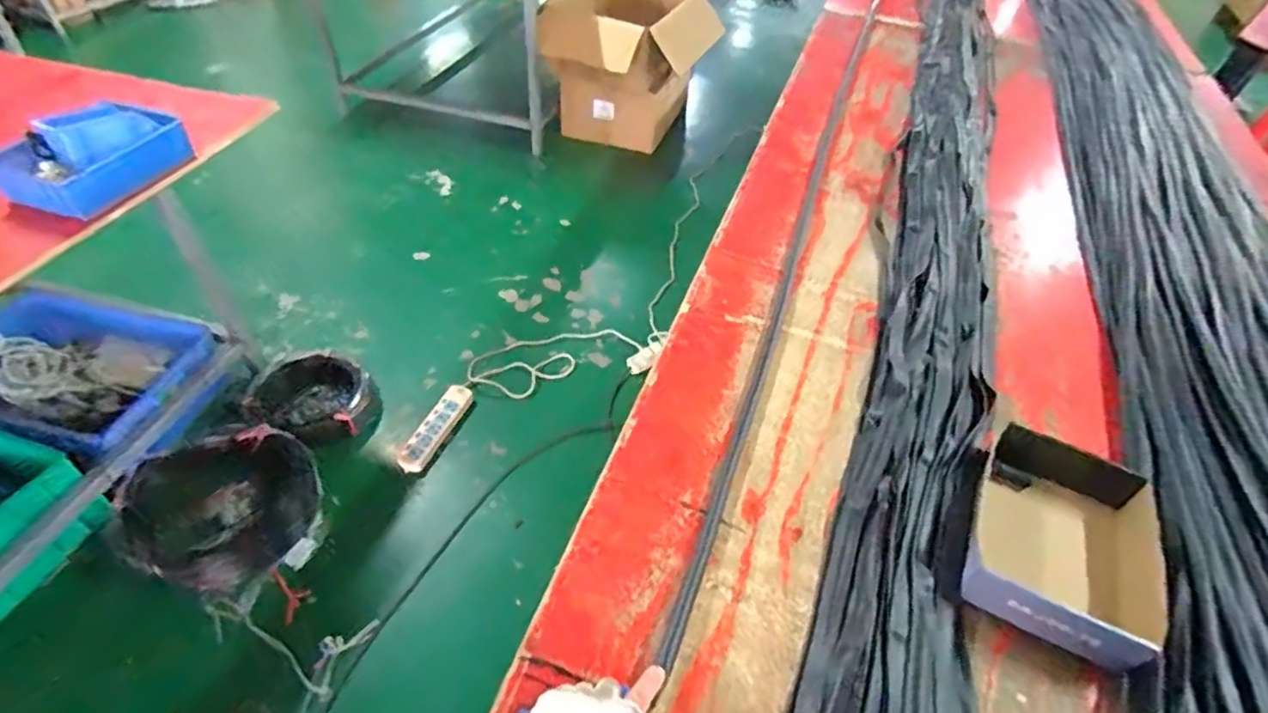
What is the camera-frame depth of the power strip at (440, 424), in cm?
177.9
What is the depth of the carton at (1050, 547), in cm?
76.8
